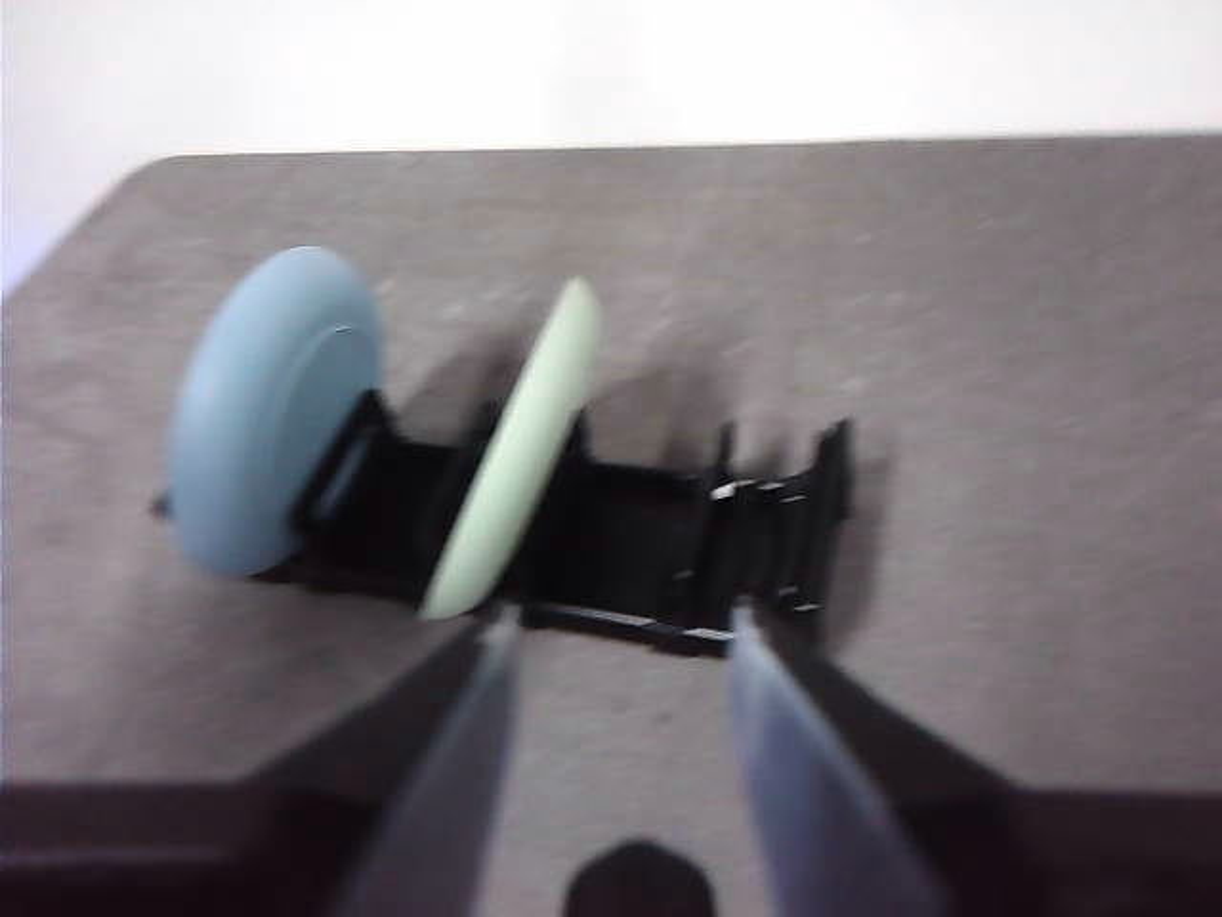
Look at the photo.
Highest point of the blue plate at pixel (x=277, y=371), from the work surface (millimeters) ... 199
